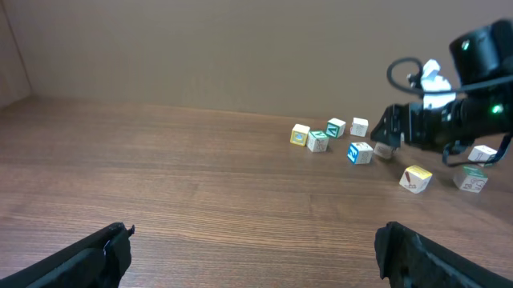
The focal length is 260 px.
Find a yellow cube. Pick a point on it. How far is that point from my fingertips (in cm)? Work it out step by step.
Where the fingertips would meet: at (254, 237), depth: about 9.5 cm
Yellow cube: at (300, 130), depth: about 51.0 cm
Forward = object depth - fingertip depth = 51.0 - 9.5 = 41.5 cm
Right of the fingertips: about 8.6 cm
Down from the fingertips: about -6.2 cm
Distance = sqrt(forward^2 + right^2 + down^2) = sqrt(41.5^2 + 8.6^2 + (-6.2)^2) = 42.8 cm
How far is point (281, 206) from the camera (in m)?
0.363
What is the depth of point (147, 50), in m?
0.575
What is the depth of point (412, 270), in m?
0.079
